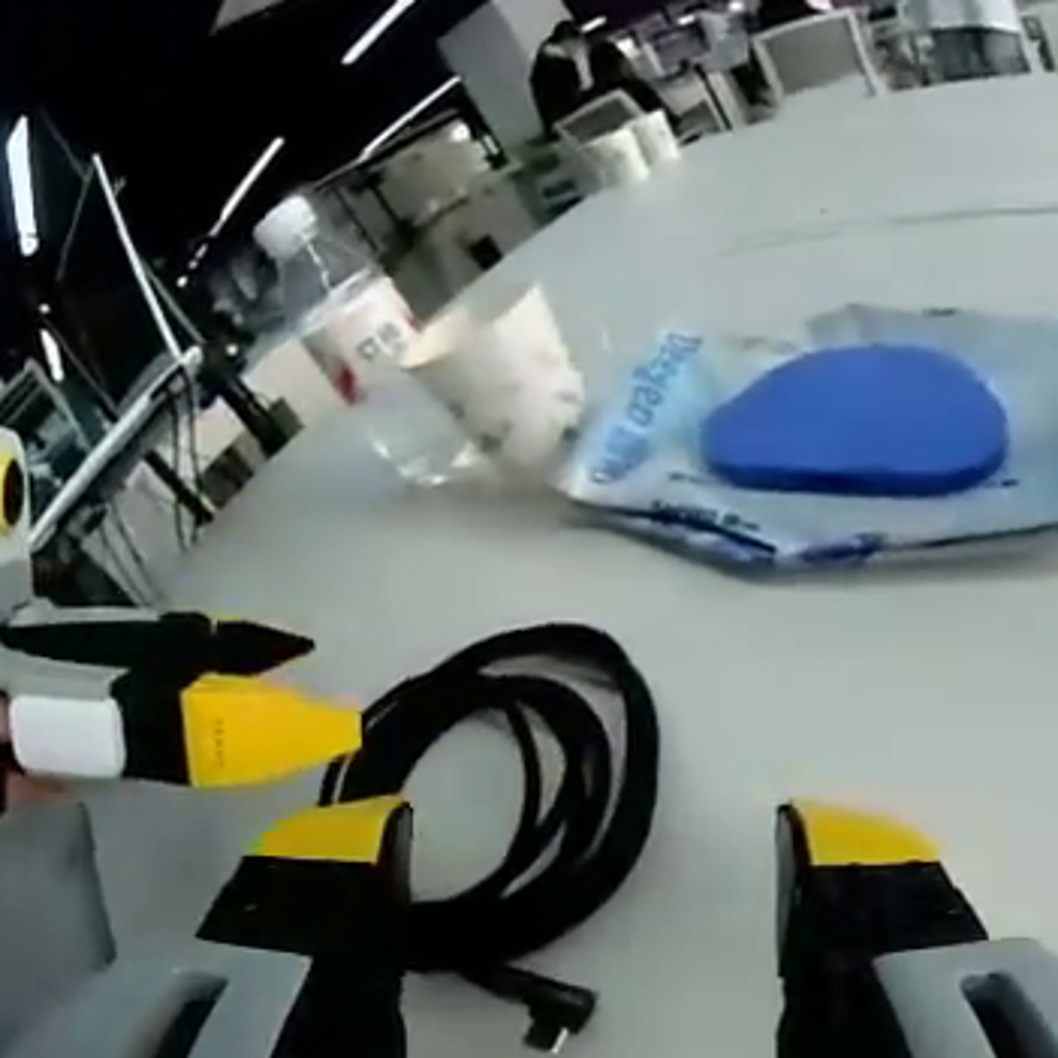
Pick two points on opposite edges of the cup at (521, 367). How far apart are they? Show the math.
Actual span: about 5.5 cm
Edges: (460, 423), (559, 334)
Span in the image = sqrt((559 - 460)^2 + (423 - 334)^2) = 133 px
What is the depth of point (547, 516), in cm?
27.0
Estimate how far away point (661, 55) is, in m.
2.73
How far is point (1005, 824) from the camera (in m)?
0.10
